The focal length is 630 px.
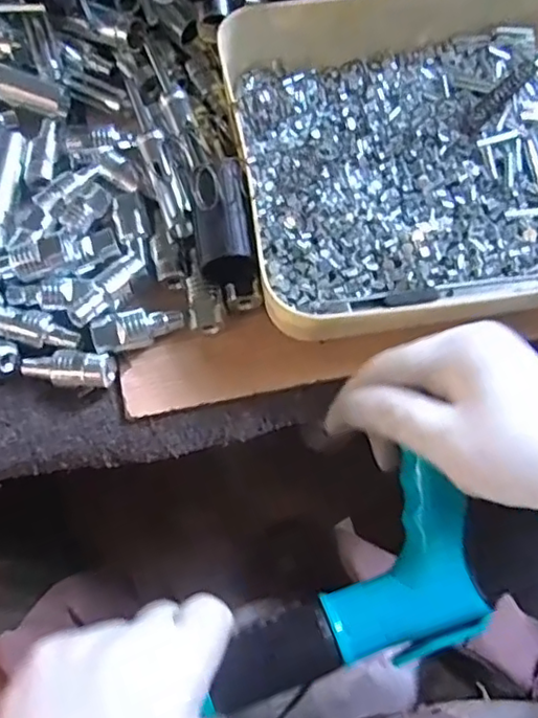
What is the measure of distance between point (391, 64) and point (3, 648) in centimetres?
49.0

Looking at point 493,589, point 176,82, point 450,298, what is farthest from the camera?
point 493,589

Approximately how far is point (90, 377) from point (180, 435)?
0.195 feet

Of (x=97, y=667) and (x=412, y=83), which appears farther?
(x=412, y=83)

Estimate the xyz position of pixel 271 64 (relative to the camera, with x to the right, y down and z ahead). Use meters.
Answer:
(0.001, -0.201, 0.433)

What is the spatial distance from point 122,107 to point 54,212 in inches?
3.61

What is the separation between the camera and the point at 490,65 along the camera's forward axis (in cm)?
43.7

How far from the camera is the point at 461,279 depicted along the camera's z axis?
34.3 centimetres

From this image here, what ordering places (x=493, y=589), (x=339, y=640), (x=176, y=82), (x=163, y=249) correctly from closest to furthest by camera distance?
1. (x=339, y=640)
2. (x=163, y=249)
3. (x=176, y=82)
4. (x=493, y=589)

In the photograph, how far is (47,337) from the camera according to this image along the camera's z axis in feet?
1.178

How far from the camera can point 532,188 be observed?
374mm

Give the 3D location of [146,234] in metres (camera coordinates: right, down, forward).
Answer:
(-0.075, -0.075, 0.380)

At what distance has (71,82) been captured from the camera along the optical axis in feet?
1.433

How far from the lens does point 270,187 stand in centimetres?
37.2

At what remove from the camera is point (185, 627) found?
288 mm

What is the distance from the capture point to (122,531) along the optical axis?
81.2 centimetres

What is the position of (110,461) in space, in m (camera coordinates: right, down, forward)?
(-0.090, 0.058, 0.356)

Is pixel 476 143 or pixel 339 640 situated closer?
pixel 339 640

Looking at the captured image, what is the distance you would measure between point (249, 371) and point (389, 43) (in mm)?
254

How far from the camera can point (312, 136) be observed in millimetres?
409

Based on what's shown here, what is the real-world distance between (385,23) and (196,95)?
0.445 feet

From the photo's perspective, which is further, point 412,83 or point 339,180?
point 412,83

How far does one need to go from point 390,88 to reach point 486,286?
17.5 centimetres
